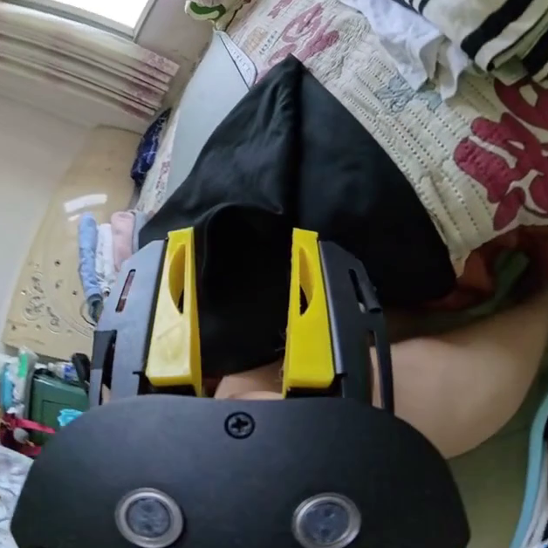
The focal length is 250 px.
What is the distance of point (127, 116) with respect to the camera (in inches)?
75.36

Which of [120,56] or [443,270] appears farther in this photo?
[120,56]

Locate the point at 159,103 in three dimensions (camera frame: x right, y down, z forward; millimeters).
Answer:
(-1105, -1673, 1867)

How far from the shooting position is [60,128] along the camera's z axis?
1.65m

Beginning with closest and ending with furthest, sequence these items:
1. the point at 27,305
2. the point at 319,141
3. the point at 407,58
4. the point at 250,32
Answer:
the point at 407,58 → the point at 319,141 → the point at 250,32 → the point at 27,305

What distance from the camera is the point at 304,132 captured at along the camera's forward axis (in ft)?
0.96

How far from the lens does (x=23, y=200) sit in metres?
1.29

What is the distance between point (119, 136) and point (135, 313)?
2.95 m

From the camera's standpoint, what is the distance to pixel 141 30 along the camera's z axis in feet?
4.01

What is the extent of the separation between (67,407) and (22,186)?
6.223ft

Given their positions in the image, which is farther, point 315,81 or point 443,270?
point 315,81

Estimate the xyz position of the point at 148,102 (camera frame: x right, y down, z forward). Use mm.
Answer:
(-1200, -1668, 1816)

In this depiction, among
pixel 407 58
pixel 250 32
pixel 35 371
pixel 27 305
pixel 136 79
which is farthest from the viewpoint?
pixel 136 79

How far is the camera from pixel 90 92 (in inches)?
60.03

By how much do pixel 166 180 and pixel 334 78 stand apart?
3.154ft

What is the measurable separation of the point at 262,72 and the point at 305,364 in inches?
25.05

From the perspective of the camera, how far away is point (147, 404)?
0.161 ft

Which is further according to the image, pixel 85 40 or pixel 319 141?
pixel 85 40

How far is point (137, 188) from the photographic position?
1.92 metres

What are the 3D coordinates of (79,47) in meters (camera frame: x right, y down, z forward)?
(-1.642, -1.932, 1.073)

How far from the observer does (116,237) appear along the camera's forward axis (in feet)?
2.80

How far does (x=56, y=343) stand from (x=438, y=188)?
1.89 meters

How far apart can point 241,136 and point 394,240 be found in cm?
35.8
